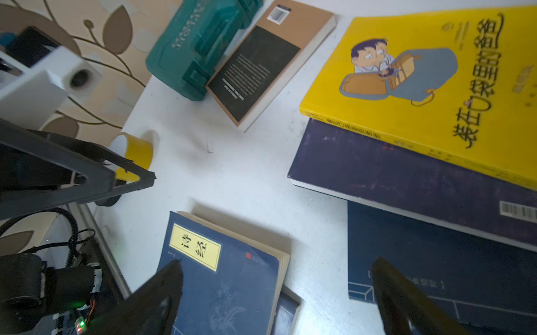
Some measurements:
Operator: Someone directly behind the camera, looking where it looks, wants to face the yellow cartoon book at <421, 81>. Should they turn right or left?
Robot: right
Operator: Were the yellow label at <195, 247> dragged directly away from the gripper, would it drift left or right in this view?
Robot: left
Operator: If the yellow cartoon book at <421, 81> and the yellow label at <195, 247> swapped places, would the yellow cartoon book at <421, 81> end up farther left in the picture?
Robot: yes
